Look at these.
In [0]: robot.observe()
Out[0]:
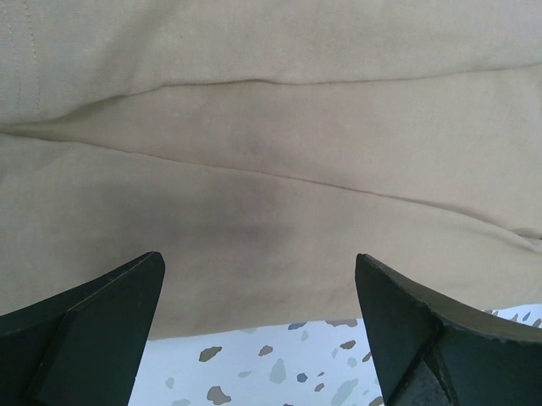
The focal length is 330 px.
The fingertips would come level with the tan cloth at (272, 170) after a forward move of 59 mm.
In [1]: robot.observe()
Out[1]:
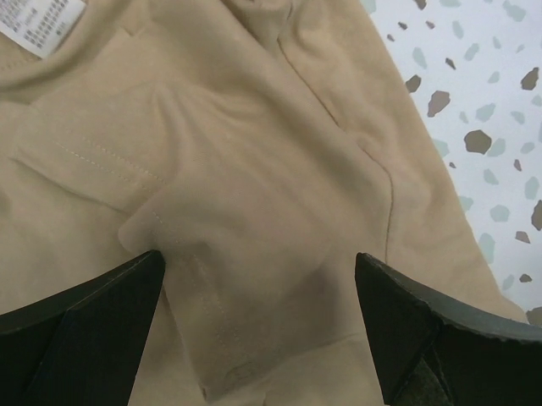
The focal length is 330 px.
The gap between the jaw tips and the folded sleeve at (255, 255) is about 17 mm.
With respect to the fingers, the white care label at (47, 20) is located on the left.
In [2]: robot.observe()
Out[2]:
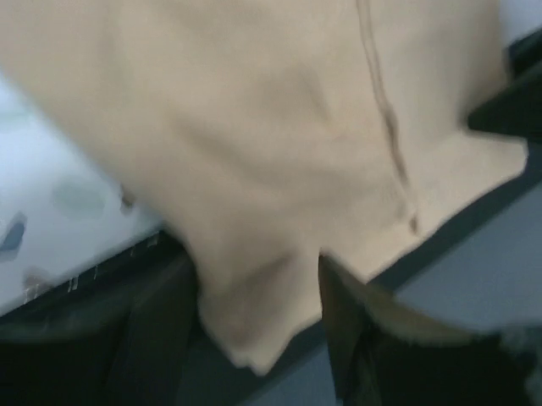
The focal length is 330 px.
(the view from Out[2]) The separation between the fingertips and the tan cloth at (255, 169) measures 42 mm.
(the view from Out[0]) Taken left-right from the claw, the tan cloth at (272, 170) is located 6 mm right.
